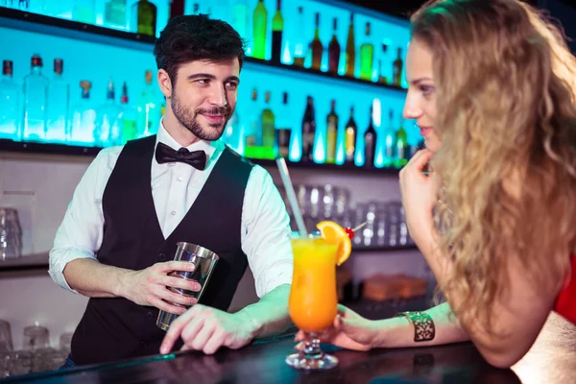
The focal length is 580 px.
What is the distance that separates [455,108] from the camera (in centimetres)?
110

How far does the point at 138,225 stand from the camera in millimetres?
1871

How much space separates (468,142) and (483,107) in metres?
0.07

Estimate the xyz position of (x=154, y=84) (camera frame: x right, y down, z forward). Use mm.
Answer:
(-612, -489, 2633)

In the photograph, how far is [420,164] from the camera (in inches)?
48.3

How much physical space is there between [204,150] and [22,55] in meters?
0.95

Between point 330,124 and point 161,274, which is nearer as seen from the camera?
point 161,274

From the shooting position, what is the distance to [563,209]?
1.01m

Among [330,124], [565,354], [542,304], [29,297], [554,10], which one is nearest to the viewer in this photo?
[542,304]

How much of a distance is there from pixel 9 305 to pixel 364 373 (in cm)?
183

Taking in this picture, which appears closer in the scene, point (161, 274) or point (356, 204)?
point (161, 274)

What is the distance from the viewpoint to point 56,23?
6.84 feet

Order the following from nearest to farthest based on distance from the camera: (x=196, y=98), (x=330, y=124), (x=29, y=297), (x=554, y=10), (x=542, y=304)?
(x=542, y=304) < (x=196, y=98) < (x=29, y=297) < (x=330, y=124) < (x=554, y=10)

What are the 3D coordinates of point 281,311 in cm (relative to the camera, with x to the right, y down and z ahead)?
(-2, 31, 148)

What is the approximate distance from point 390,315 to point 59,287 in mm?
1694

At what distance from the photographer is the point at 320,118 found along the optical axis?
11.0 feet

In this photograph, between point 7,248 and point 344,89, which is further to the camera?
point 344,89

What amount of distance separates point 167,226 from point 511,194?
121cm

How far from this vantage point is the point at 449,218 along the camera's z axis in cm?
129

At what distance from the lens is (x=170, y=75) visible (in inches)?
77.2

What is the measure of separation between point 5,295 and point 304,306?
5.75 feet

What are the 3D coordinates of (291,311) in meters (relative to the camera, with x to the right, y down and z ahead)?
(0.01, 0.22, 1.08)

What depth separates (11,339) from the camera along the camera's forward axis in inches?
90.7
